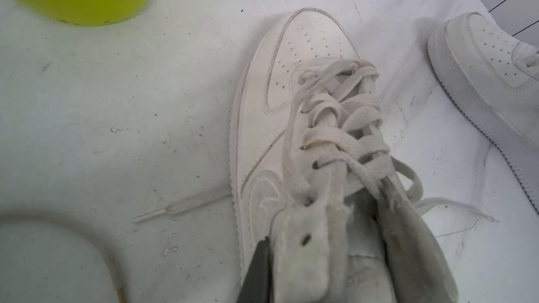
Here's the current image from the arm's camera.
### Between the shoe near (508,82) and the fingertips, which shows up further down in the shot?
the fingertips

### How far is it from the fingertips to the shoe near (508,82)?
292 millimetres

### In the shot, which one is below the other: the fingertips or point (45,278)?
point (45,278)

